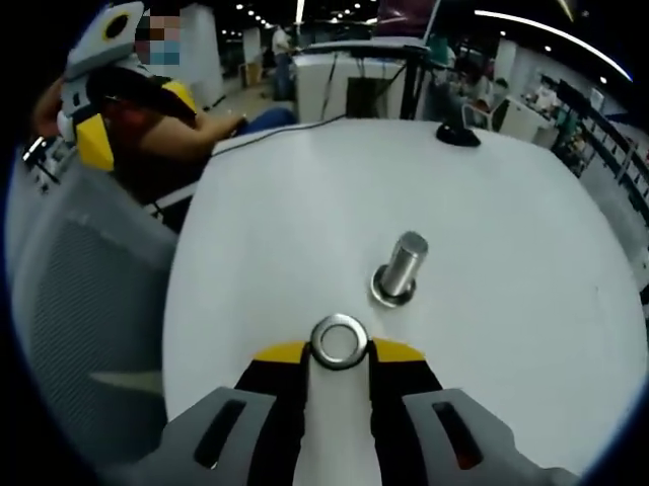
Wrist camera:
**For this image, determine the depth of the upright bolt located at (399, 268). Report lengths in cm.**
I'd say 12.6 centimetres.

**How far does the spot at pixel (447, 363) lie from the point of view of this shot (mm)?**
The depth is 129 millimetres.

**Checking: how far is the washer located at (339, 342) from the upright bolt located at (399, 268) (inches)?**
Looks like 2.7 inches.

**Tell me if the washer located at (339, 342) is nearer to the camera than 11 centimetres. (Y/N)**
N

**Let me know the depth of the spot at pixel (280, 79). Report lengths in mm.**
The camera is 2419 millimetres from the spot at pixel (280, 79).

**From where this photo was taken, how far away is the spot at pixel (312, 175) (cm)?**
It's roughly 26.0 centimetres from the lens.

